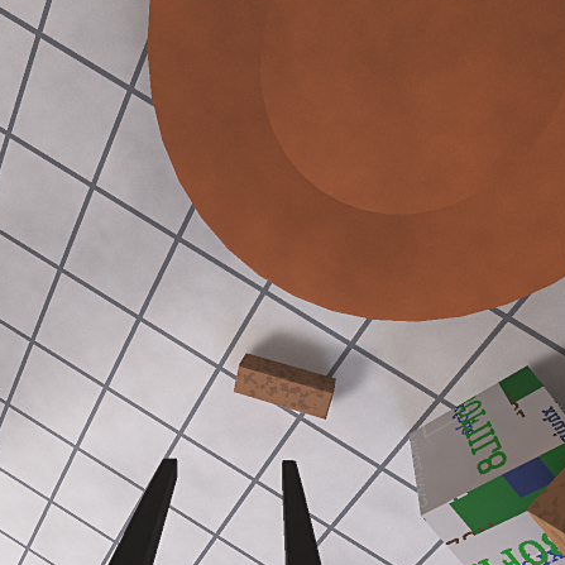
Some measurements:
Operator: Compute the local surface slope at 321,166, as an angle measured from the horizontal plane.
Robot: 0 deg
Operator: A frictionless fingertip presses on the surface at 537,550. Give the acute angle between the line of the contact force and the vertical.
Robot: 0 deg
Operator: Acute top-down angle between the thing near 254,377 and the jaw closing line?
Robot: 11 deg
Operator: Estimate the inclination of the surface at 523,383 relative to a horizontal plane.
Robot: 90 deg
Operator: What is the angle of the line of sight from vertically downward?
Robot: 18 deg
